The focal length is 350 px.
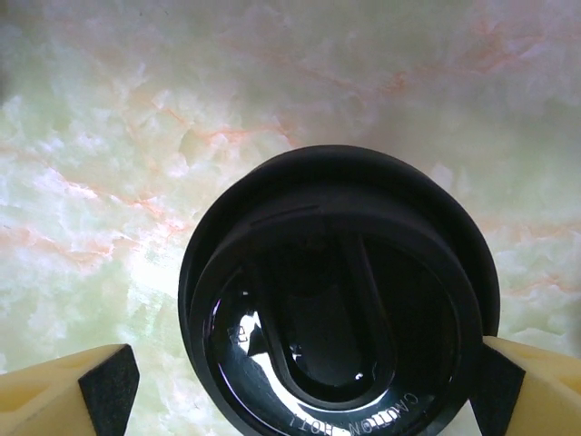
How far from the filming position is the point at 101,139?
20.8 centimetres

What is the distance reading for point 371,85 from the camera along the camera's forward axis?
190 millimetres

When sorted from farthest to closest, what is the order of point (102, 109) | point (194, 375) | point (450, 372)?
point (194, 375) → point (102, 109) → point (450, 372)

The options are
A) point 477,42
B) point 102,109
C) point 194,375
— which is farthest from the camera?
point 194,375

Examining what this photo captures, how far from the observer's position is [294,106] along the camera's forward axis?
196mm

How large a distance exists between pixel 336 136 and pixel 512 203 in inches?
4.13

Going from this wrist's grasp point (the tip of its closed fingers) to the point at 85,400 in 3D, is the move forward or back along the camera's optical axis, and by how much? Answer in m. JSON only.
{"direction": "back", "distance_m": 0.020}

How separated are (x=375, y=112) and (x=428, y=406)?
14.7 cm

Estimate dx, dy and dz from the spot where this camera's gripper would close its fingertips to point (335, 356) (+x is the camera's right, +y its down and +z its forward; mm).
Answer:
(9, 0, 0)

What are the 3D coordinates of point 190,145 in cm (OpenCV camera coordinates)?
(-6.0, -4.2, 20.5)

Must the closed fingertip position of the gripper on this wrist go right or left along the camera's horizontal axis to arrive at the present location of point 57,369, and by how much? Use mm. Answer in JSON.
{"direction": "left", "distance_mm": 53}

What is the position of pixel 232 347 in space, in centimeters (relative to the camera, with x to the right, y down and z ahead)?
(-1.6, 3.5, 9.6)

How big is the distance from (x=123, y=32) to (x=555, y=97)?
0.774 ft

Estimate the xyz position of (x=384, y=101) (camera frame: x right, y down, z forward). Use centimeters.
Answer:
(5.0, -6.4, 19.1)

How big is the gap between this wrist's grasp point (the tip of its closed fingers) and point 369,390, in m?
0.021

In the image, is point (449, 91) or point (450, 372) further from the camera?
point (449, 91)

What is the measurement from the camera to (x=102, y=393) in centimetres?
7.8

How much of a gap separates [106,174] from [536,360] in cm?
22.2

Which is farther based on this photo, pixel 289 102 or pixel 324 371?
pixel 289 102

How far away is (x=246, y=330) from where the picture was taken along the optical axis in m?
0.094

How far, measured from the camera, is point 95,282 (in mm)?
227

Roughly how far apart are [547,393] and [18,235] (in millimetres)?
276

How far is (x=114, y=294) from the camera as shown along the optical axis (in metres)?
0.227

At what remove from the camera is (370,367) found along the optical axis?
9.3cm

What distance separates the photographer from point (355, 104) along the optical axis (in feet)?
0.632

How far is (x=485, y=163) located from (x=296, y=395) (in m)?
0.162

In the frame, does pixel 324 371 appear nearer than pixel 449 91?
Yes
